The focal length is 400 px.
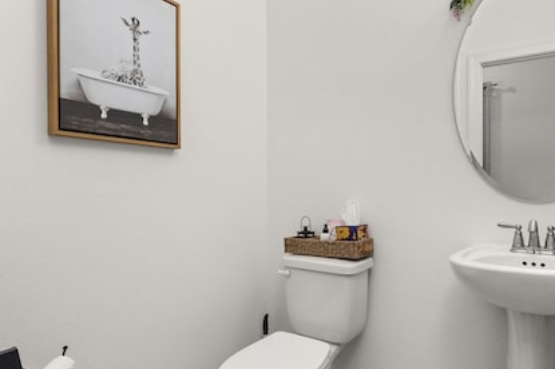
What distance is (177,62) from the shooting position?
1703mm

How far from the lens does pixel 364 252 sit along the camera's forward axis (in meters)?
1.71

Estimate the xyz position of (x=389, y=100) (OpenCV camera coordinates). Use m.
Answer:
(0.50, -0.37, 1.74)

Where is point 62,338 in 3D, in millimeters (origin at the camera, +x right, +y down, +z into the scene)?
(-683, 501, 1388)

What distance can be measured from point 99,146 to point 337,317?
3.68 ft

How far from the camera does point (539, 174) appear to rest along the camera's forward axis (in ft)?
4.50

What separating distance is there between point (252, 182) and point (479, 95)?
1.13 meters

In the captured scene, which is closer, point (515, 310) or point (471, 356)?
point (515, 310)

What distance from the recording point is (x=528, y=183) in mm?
1389

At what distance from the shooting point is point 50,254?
1.36 metres

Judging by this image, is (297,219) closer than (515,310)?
No

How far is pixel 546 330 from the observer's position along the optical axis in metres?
1.20

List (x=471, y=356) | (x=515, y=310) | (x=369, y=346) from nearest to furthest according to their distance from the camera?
(x=515, y=310) → (x=471, y=356) → (x=369, y=346)

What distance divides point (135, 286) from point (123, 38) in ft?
2.98

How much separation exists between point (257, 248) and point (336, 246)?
0.53 meters

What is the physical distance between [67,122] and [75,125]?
0.02 metres

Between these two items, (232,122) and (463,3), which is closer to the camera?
(463,3)

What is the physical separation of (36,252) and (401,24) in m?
1.60

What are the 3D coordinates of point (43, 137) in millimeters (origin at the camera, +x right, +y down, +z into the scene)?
(-710, -144, 1362)

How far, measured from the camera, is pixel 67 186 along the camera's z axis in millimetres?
1409

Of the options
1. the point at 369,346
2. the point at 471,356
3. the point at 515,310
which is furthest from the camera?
the point at 369,346

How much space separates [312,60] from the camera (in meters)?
1.98

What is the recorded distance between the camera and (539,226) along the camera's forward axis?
4.47 feet
